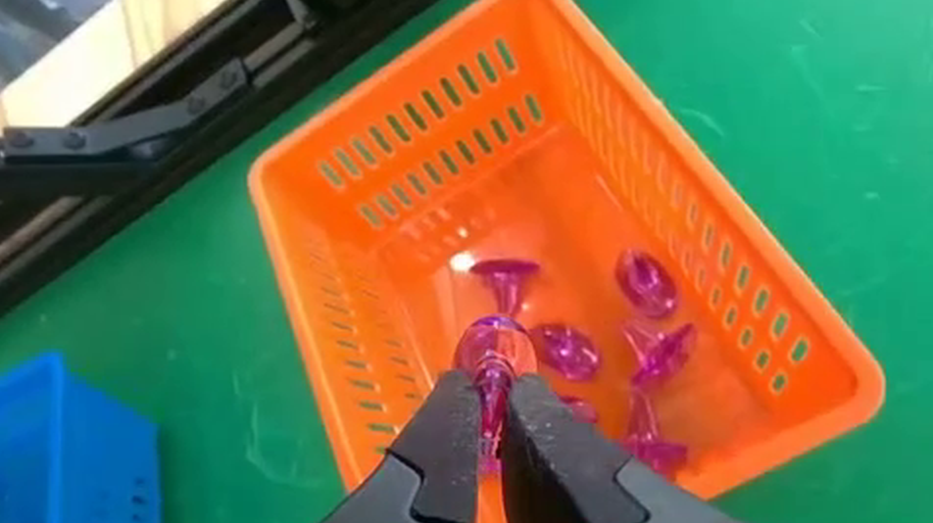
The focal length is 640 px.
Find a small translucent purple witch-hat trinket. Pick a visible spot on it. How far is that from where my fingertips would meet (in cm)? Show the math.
Where the fingertips would meet: at (505, 413), depth ≈ 10.9 cm
Small translucent purple witch-hat trinket: at (506, 275), depth ≈ 21.7 cm
Ahead = object depth − fingertip depth = 21.7 − 10.9 = 10.8 cm
Right of the fingertips ≈ 1.1 cm
Down from the fingertips ≈ -2.8 cm
Distance = √(ahead² + right² + down²) = √(10.8² + 1.1² + (-2.8)²) = 11.2 cm
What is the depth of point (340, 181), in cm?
21.7
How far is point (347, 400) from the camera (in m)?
0.170
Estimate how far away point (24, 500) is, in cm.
26.9
